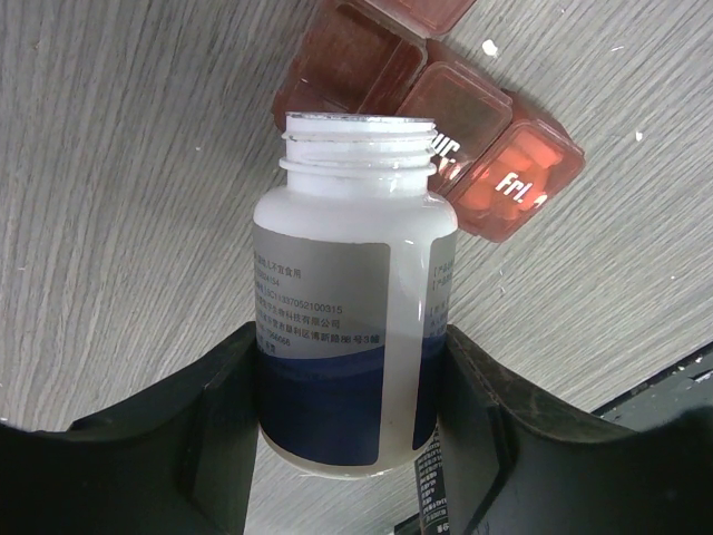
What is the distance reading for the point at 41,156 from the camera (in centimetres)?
15.9

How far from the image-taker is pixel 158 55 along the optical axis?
0.454 feet

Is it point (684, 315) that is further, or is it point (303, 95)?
point (684, 315)

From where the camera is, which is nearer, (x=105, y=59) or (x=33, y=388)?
(x=105, y=59)

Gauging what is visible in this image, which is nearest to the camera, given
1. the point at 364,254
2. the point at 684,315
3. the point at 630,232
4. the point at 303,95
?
the point at 364,254

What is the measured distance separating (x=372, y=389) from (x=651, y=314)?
17.4 cm

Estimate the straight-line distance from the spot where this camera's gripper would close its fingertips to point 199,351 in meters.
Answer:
0.110

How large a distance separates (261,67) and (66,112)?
6.4 cm

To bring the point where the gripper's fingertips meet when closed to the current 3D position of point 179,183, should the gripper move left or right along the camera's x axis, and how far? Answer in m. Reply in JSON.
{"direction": "left", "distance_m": 0.058}

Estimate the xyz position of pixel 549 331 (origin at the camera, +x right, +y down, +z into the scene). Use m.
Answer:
(0.091, 0.030, 0.227)

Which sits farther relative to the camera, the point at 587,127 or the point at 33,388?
the point at 33,388

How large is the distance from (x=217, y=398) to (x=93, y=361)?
0.596 ft

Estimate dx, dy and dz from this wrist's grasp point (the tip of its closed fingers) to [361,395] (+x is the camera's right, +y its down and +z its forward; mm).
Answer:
(5, 10, -41)

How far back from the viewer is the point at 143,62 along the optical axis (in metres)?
0.140

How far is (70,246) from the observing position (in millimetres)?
185

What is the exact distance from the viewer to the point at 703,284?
0.209m

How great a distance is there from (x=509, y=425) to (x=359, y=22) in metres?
0.099

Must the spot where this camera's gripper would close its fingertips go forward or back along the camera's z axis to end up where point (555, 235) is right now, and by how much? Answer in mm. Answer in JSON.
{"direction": "forward", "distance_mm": 39}

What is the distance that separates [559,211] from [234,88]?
0.403ft

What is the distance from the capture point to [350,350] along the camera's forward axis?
0.343ft

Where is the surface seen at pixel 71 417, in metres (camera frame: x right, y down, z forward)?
(-0.159, 0.084, 0.267)

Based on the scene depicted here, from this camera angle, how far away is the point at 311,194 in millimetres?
103

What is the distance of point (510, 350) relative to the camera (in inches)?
9.31

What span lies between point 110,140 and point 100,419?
0.114m

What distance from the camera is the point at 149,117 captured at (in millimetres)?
151

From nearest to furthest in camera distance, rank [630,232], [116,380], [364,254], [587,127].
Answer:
[364,254], [587,127], [630,232], [116,380]

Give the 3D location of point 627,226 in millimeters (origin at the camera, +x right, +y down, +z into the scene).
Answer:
(105, -16, 186)
